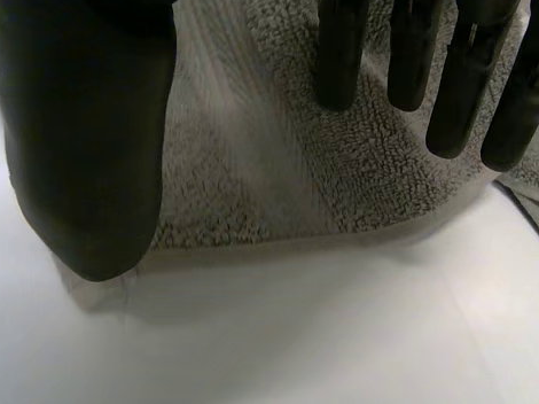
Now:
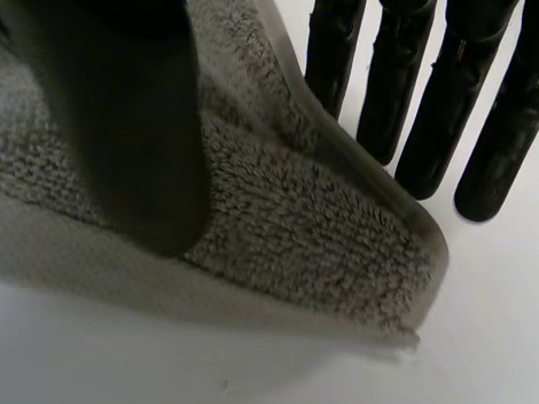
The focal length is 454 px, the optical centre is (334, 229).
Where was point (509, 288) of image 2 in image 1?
out of view
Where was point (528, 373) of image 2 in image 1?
out of view
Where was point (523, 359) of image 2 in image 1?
out of view
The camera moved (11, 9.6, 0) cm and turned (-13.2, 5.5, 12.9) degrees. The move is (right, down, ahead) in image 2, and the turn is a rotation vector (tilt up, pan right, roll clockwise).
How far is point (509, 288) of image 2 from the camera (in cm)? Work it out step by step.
In image 1: out of view, so can't triangulate
Estimated depth ~ 19.3 cm
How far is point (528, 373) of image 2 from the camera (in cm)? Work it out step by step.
In image 1: out of view, so can't triangulate
Estimated depth ~ 17.3 cm
